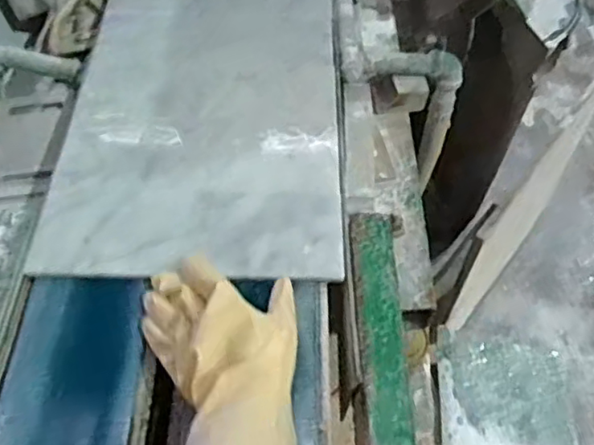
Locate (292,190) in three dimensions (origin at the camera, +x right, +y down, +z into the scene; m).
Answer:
(-0.004, -0.035, 0.643)

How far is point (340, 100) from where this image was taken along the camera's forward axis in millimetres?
734

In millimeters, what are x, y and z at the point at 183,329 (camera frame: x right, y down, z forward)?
(-95, 90, 525)

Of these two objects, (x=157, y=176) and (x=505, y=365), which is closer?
(x=157, y=176)

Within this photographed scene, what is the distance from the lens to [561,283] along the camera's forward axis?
136.1cm

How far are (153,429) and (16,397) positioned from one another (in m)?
0.121

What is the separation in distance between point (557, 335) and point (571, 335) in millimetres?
27

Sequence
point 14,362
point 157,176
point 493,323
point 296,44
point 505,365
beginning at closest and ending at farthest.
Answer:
point 14,362, point 157,176, point 296,44, point 505,365, point 493,323

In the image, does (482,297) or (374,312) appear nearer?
(374,312)

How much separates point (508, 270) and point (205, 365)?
107.5cm

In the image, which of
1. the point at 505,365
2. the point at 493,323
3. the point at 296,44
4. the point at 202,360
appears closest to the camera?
the point at 202,360

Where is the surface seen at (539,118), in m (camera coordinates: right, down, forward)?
(0.662, -0.285, 1.621)

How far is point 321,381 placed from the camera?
543 mm

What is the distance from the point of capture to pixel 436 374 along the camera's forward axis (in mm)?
890

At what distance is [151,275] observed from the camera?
1.905 feet

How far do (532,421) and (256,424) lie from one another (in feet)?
1.998

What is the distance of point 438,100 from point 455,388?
41.4 cm

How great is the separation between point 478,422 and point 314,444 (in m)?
0.450

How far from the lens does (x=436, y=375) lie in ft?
2.920

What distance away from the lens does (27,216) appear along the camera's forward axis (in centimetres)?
62.2

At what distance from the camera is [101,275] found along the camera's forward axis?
583 mm

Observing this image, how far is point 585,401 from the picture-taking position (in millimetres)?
1220

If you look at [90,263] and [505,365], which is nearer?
[90,263]
